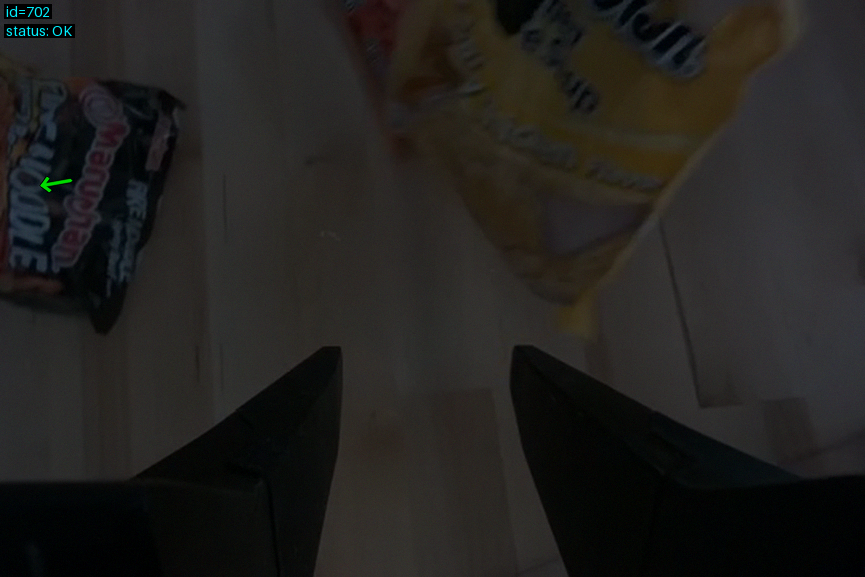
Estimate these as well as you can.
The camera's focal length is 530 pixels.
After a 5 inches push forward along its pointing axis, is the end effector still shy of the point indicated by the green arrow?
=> Yes.
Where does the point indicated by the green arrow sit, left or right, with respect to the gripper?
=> Left.
